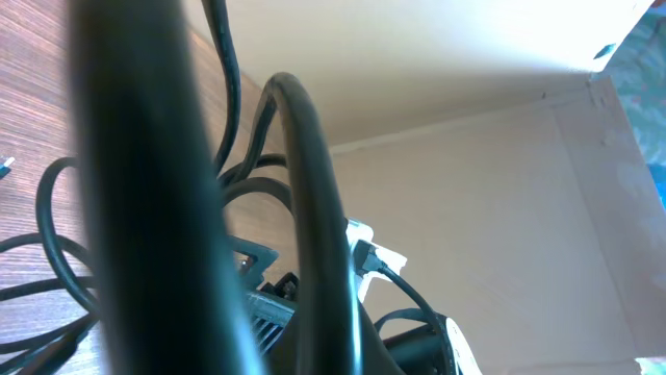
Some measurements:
Camera-to-spot at (537, 266) range? No need to be exact.
Answer: 0.81 m.
what is distance of the spot at (433, 105) to the camera
No need to be exact.
Answer: 0.88 m.
Find the depth of the spot at (435, 222). No need to be exact.
Answer: 0.92 m.
How far off is the spot at (368, 181) from the spot at (537, 266)? No need to be exact.
Answer: 0.48 m.
Is the spot at (329, 35) nearer to the camera than the spot at (389, 123), or the other way round?
Answer: The spot at (329, 35).
Estimate depth: the spot at (595, 325). No need to be exact.
Answer: 0.75 m.
